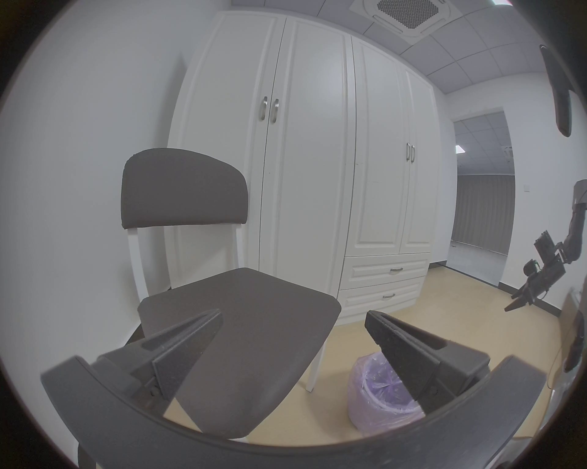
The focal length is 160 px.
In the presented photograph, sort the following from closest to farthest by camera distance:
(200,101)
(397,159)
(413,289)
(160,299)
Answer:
(160,299) → (200,101) → (397,159) → (413,289)

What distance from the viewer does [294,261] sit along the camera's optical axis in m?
0.686

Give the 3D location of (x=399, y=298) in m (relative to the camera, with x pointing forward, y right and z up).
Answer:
(0.927, 0.740, -0.442)

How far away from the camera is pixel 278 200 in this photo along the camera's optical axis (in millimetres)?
618

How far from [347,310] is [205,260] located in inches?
30.56

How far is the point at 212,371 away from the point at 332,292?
0.695m

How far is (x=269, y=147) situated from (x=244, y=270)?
46.6 cm

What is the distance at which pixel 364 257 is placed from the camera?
773 mm

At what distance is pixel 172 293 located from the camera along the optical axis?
0.320m

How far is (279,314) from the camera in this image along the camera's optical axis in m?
0.310

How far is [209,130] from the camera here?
0.496 metres

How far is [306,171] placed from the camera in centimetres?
61.9

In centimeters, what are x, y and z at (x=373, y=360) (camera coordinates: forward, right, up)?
(36.8, 24.2, -38.0)

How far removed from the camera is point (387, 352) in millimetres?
64

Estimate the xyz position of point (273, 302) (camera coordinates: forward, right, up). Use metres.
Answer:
(0.352, -0.045, -0.158)

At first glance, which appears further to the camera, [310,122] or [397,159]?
[397,159]

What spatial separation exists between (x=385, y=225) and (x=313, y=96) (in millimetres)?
721

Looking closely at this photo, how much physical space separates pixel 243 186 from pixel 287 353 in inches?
19.88

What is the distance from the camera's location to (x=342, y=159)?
0.643 m

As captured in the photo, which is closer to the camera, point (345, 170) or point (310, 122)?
point (310, 122)

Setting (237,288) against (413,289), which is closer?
(237,288)

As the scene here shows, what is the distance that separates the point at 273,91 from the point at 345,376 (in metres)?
1.234

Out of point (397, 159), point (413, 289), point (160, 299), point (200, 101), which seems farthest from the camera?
point (413, 289)
